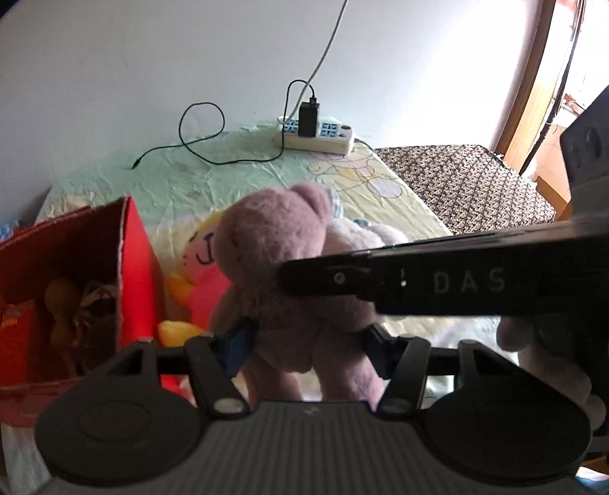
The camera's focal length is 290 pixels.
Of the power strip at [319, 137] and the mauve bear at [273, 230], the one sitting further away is the power strip.
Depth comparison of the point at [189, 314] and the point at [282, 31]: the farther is the point at [282, 31].
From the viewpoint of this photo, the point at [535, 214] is 717 mm away.
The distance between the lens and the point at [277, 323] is 129 mm.
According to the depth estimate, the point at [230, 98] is 576 mm from the camera.
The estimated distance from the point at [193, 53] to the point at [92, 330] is 548 mm.
